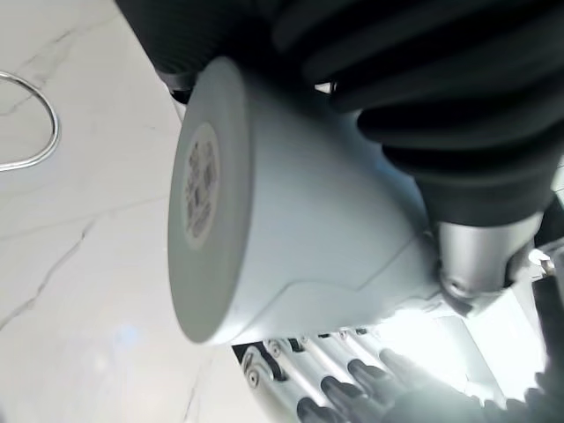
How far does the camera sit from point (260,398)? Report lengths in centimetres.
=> 12.2 cm
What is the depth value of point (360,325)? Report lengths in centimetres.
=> 9.2 cm
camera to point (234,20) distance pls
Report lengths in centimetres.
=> 6.0 cm
